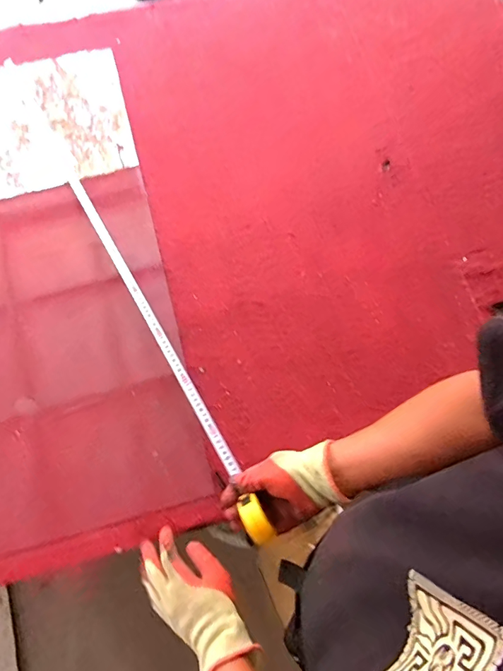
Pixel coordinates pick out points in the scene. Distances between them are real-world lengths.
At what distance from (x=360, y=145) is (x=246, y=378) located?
0.597 metres

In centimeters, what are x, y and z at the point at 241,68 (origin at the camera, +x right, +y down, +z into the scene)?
(-2.3, -64.8, 98.6)

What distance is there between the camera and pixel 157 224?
0.849 metres

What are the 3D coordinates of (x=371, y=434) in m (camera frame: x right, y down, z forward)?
(0.152, 0.125, 0.517)

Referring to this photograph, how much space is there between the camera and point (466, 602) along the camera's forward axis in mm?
257

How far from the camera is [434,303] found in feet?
2.664

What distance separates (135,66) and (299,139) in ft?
1.421

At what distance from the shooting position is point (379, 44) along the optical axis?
1.007m

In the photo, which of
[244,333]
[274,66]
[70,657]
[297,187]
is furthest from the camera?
[70,657]

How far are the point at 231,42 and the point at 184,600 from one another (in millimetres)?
1187

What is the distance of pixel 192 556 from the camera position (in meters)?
0.638

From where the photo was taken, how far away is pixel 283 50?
1001mm

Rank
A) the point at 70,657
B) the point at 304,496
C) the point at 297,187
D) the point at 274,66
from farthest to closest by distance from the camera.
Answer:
the point at 70,657, the point at 274,66, the point at 297,187, the point at 304,496

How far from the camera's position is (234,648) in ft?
1.753

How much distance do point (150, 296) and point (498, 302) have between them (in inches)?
27.25

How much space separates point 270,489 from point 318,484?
7.6 centimetres

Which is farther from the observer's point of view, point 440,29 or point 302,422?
point 440,29

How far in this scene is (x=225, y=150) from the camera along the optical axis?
2.999 feet

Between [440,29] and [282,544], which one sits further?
[440,29]

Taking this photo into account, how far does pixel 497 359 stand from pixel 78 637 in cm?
162.3

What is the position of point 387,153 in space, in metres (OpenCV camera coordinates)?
(0.303, -0.405, 0.906)

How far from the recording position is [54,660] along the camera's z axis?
4.380ft
